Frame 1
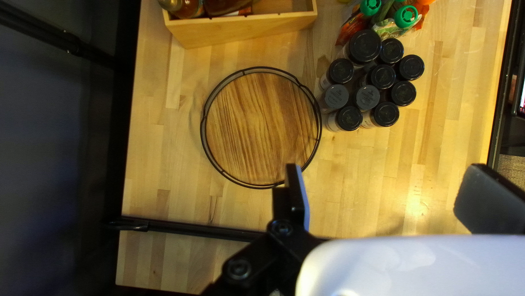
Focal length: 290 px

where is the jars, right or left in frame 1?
right
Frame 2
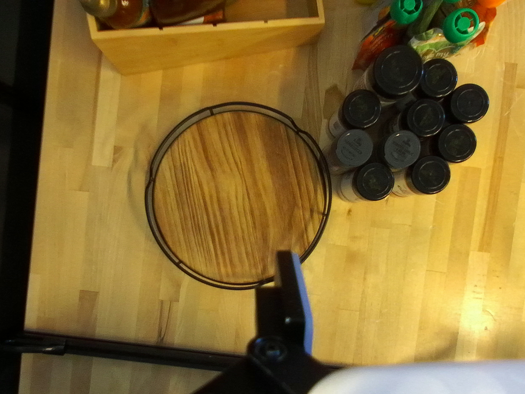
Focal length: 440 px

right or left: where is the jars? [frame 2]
right
